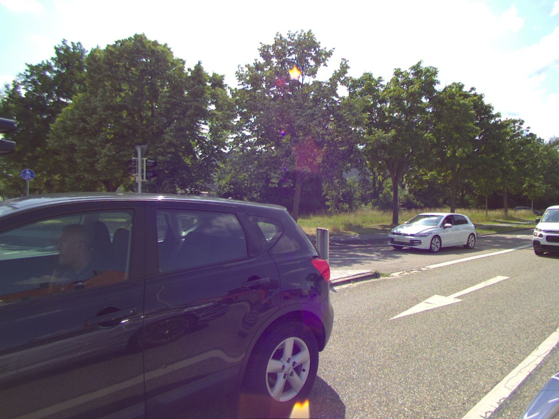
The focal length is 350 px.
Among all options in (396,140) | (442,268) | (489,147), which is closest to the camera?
(442,268)

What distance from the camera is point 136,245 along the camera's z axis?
3.48 m

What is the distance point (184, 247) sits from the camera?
11.2ft

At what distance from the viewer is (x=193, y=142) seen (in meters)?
25.4

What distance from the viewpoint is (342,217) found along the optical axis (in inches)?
1105

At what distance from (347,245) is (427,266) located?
4.94 metres

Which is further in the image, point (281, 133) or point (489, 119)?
point (489, 119)

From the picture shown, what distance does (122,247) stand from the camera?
3216 millimetres

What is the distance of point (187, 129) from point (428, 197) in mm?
42516

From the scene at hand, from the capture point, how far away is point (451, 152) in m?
31.2

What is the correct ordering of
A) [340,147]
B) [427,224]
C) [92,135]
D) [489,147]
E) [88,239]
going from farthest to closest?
[489,147] → [92,135] → [340,147] → [427,224] → [88,239]

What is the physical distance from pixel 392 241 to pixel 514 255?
156 inches

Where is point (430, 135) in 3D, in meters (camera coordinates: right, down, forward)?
(12.22, -5.74, 27.77)

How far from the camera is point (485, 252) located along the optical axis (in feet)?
40.9

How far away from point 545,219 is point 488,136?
21.8m

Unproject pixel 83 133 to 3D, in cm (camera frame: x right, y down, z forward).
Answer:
(-1191, -447, 2122)

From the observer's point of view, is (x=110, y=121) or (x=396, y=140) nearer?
(x=110, y=121)

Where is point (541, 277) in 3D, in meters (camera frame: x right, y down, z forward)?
(5.79, 1.45, 7.59)

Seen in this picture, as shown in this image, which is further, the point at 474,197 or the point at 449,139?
the point at 474,197

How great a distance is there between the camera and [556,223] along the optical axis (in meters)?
11.6

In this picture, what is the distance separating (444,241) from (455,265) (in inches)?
149

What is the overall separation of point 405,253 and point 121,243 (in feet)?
35.0

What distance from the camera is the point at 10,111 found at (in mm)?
31853
